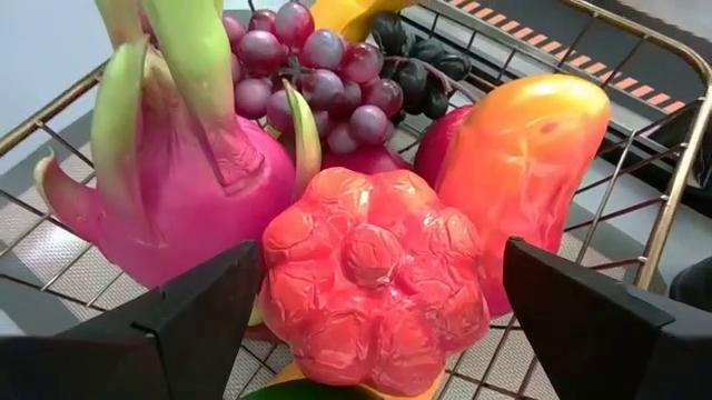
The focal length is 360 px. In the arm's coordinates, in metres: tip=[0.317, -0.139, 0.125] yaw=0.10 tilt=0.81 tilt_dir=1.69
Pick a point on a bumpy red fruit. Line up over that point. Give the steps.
Bumpy red fruit: at (373, 279)
Going straight down, the gripper lands at: (389, 258)
Error right in the picture: about -0.006 m
Error up in the picture: about -0.006 m
Picture right, in the arm's axes = (cos(yaw), sin(yaw)) = (cos(0.10), sin(0.10)) = (0.995, 0.100)
Picture up, in the arm's axes = (-sin(yaw), cos(yaw)) = (-0.100, 0.995)
Move = error right * picture right + error up * picture up = -0.006 * (0.995, 0.100) + (-0.006) * (-0.100, 0.995) = (-0.005, -0.007) m
Target = tip + move = (0.317, -0.139) + (-0.005, -0.007) = (0.312, -0.146) m
Length of the move = sqrt((-0.005)^2 + (-0.007)^2) = 0.009 m
Already lined up (within 0.02 m)? 0.009 < 0.02, so yes
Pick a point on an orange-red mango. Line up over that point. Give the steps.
Orange-red mango: at (523, 167)
Going straight down, the gripper lands at: (389, 258)
Error right in the picture: about 0.048 m
Error up in the picture: about 0.033 m
Picture right, in the arm's axes = (cos(yaw), sin(yaw)) = (cos(0.10), sin(0.10)) = (0.995, 0.100)
Picture up, in the arm's axes = (-sin(yaw), cos(yaw)) = (-0.100, 0.995)
Move = error right * picture right + error up * picture up = 0.048 * (0.995, 0.100) + 0.033 * (-0.100, 0.995) = (0.044, 0.038) m
Target = tip + move = (0.317, -0.139) + (0.044, 0.038) = (0.361, -0.101) m
Length of the move = sqrt(0.044^2 + 0.038^2) = 0.058 m
Already lined up (within 0.02 m)? 0.058 >= 0.02, so no
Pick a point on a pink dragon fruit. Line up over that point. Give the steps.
Pink dragon fruit: at (168, 189)
Going straight down, the gripper lands at: (389, 258)
Error right in the picture: about -0.073 m
Error up in the picture: about 0.024 m
Picture right, in the arm's axes = (cos(yaw), sin(yaw)) = (cos(0.10), sin(0.10)) = (0.995, 0.100)
Picture up, in the arm's axes = (-sin(yaw), cos(yaw)) = (-0.100, 0.995)
Move = error right * picture right + error up * picture up = -0.073 * (0.995, 0.100) + 0.024 * (-0.100, 0.995) = (-0.075, 0.017) m
Target = tip + move = (0.317, -0.139) + (-0.075, 0.017) = (0.242, -0.122) m
Length of the move = sqrt((-0.075)^2 + 0.017^2) = 0.077 m
Already lined up (within 0.02 m)? 0.077 >= 0.02, so no
